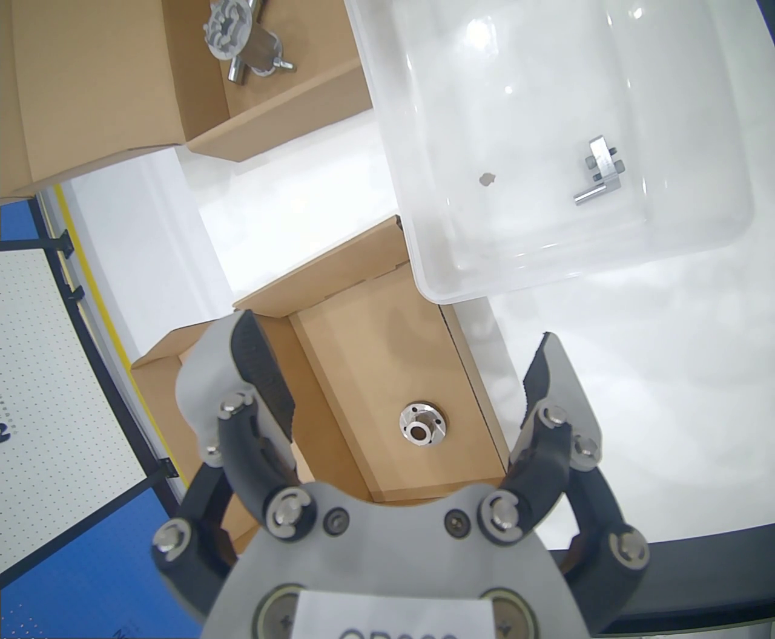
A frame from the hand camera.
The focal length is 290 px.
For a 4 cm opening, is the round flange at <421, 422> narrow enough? No
